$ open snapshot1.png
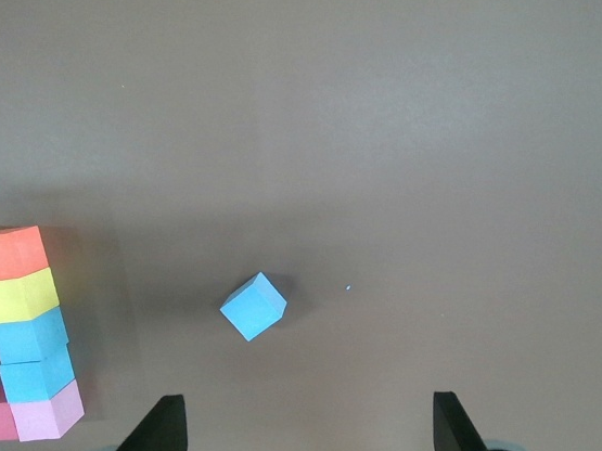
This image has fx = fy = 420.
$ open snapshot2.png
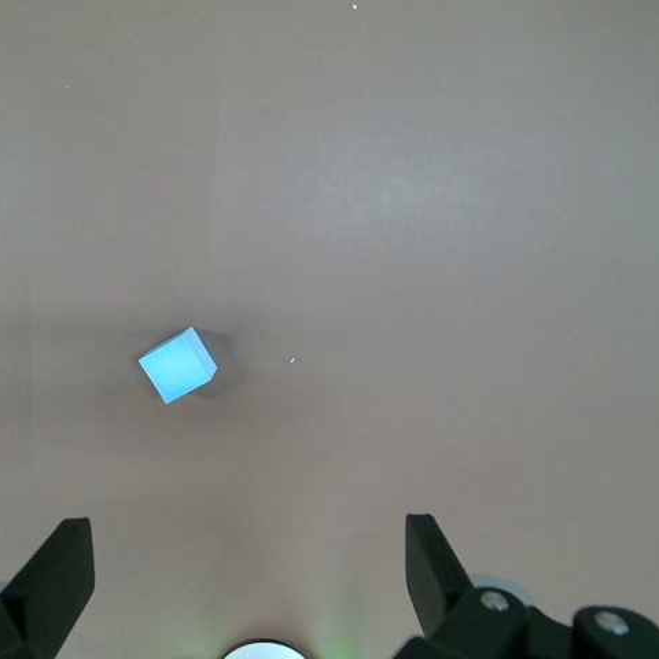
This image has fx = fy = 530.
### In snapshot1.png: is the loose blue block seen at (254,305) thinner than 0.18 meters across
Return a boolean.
true

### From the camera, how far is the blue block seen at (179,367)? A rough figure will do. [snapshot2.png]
Roughly 0.60 meters from the viewpoint.

